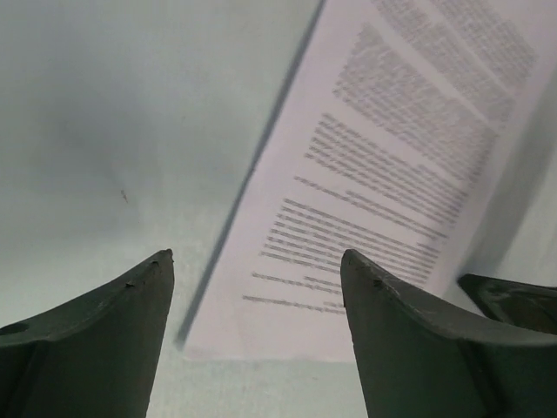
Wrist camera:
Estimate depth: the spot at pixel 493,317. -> 261mm or so.
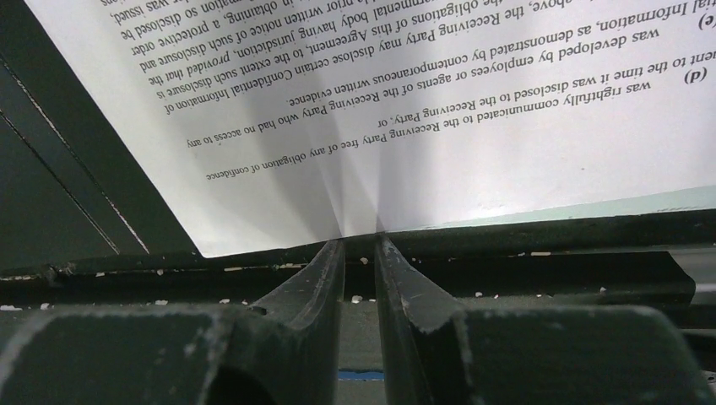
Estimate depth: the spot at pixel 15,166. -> 142mm or so.
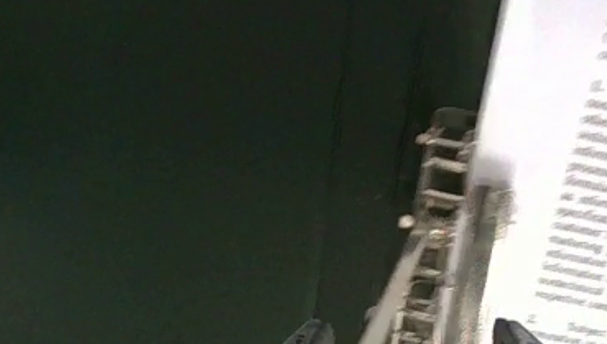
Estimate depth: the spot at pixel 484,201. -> 196mm or so.
